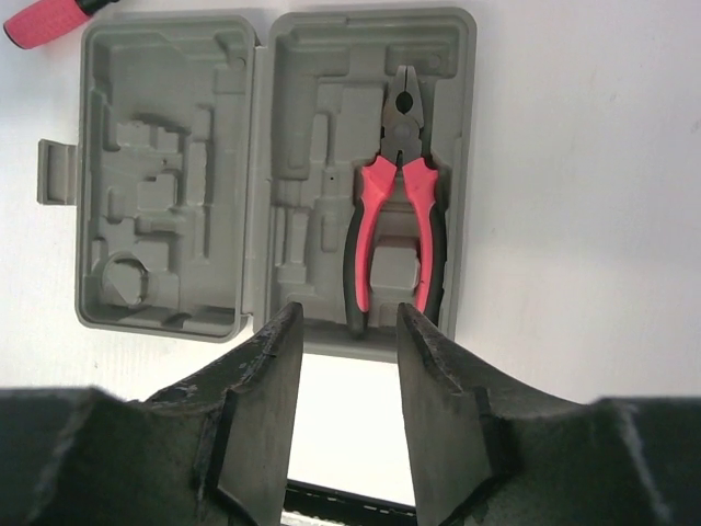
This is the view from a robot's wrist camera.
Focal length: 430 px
Supposing the image were spun a quarter turn four times, would the red-handled screwdriver at pixel (45,21) lie to the right or left of the pliers at pixel (402,112)?
left
Sweeping the red-handled screwdriver at pixel (45,21) away from the pliers at pixel (402,112) means moving it which way in the image, left or right?
left
Which of the red-handled screwdriver at pixel (45,21) or the pliers at pixel (402,112) sits with a smaller gap to the image's upper border?
the red-handled screwdriver
